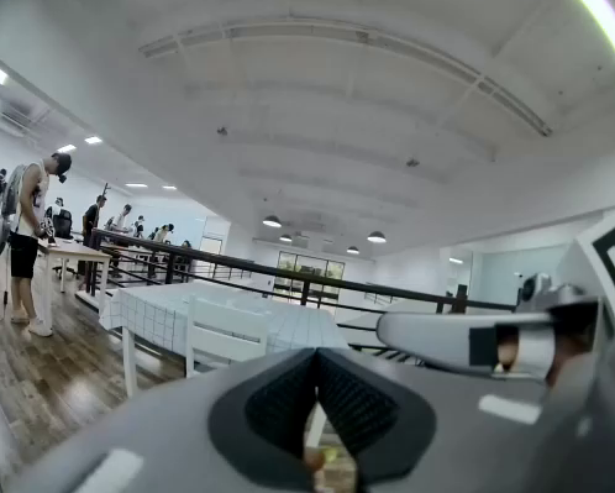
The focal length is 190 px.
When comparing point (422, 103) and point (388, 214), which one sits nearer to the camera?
point (422, 103)

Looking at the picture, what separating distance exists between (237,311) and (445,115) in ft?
11.573

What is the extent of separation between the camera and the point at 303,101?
256.7 cm

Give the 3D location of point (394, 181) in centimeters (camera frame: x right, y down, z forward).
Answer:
(202.0, -154.6, 400.3)

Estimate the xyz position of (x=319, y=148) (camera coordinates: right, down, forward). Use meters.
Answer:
(0.235, -2.010, 3.597)

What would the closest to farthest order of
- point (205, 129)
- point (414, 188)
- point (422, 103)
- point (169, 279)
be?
1. point (169, 279)
2. point (422, 103)
3. point (205, 129)
4. point (414, 188)

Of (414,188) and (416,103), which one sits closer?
(416,103)

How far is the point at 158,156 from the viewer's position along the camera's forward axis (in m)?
2.380

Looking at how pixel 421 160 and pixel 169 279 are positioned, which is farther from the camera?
pixel 421 160

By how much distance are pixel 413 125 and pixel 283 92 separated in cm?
210.9

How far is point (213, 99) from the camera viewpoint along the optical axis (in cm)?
254.9

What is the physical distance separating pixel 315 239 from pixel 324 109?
4.755 meters

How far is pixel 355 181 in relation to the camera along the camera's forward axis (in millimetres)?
4365

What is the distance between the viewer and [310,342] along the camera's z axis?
700 millimetres

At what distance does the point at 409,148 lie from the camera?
3005 millimetres

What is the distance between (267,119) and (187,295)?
3.312 meters

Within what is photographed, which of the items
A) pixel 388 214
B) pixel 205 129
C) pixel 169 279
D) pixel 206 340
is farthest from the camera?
pixel 388 214

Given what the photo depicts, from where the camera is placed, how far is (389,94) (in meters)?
2.106

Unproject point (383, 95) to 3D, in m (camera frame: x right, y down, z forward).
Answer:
(1.068, -2.170, 2.153)

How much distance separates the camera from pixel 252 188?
5351 mm

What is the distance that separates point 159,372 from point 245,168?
4648mm

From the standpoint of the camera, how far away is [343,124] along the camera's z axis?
2.867m

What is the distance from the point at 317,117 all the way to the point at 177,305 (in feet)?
10.931
